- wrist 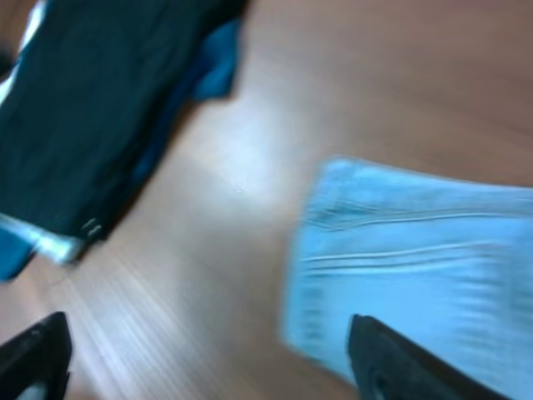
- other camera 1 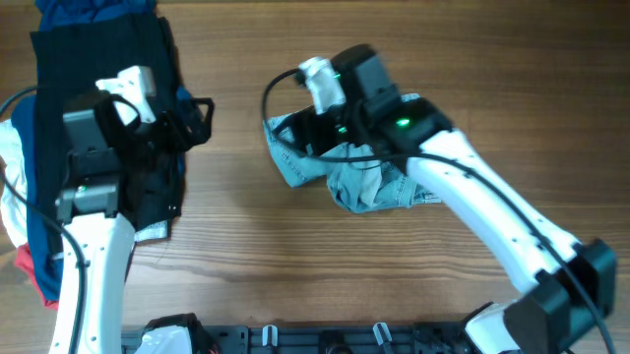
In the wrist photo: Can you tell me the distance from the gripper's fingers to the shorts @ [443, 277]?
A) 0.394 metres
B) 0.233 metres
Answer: B)
